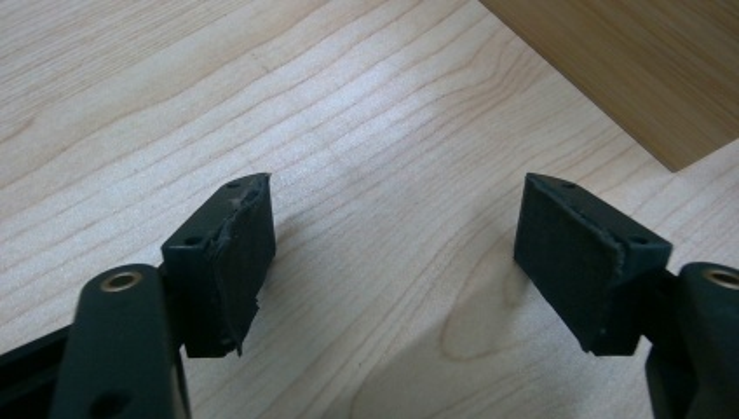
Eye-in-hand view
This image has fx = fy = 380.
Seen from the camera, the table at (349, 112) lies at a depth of 0.118 m.
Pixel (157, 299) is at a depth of 0.057 m.
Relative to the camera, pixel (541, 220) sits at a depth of 0.084 m.
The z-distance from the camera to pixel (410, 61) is 0.125 m.
